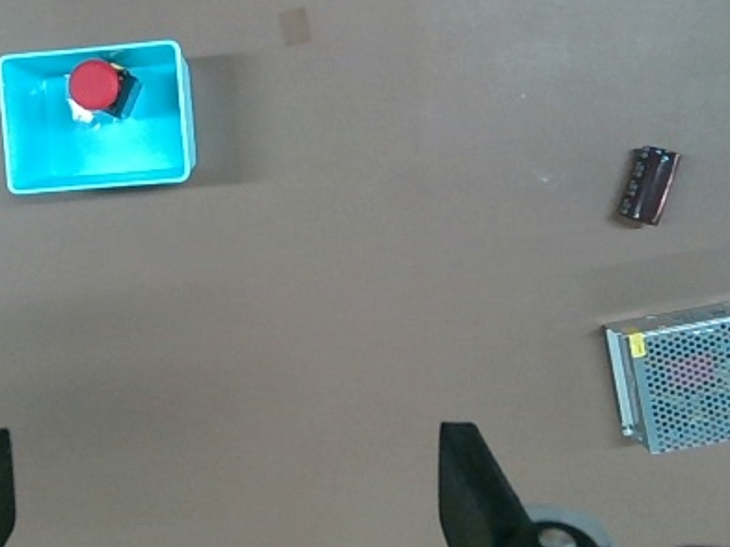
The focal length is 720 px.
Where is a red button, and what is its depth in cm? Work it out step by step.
Position in the image: (94, 86)
Opposite edges: (69, 85), (120, 85)
Size in pixels = 120 - 69 = 51 px
Real size ≈ 3.8 cm
Distance from the camera = focal length * real size / size in pixels = 720 * 3.8 / 51 = 53.6 cm
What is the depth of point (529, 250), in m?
0.606
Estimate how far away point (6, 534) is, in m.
0.143
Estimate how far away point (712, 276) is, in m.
0.597
